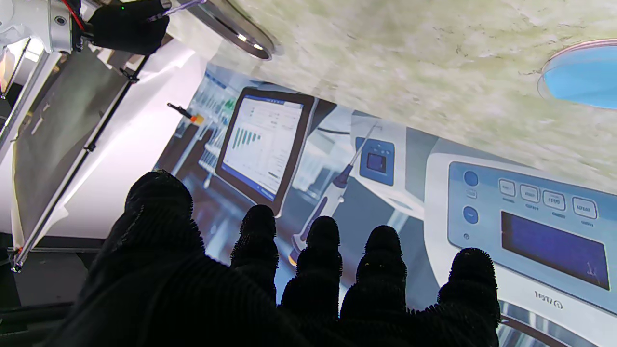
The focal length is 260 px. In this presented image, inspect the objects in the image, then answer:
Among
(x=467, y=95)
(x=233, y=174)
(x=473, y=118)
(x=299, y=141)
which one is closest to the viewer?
(x=467, y=95)

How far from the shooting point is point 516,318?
1.343 ft

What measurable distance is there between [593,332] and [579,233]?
140 millimetres

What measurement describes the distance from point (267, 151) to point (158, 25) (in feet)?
1.460

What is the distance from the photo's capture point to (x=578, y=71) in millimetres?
190

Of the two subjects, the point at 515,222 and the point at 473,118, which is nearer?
the point at 473,118

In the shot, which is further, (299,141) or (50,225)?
(50,225)

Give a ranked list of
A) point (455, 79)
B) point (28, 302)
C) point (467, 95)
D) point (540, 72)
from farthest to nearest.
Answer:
point (28, 302) → point (467, 95) → point (455, 79) → point (540, 72)

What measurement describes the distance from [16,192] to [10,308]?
120.0 cm

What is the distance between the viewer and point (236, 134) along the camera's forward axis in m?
0.936

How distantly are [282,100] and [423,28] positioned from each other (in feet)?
2.153

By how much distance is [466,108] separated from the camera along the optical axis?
1.127 feet

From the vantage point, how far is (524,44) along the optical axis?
0.198m

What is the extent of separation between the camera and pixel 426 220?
51.9 centimetres

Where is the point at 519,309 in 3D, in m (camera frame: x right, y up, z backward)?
(0.337, -0.216, -0.411)

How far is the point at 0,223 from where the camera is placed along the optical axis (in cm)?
257.5

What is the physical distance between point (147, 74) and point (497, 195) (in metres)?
1.482

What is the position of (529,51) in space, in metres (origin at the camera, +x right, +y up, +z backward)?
(0.175, 0.095, -0.203)

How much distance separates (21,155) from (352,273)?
2353 mm

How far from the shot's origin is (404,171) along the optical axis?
571 millimetres

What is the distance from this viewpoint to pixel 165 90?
1308 mm

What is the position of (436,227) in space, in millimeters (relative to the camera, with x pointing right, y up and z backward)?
(252, -105, -505)

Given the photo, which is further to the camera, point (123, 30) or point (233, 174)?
point (233, 174)
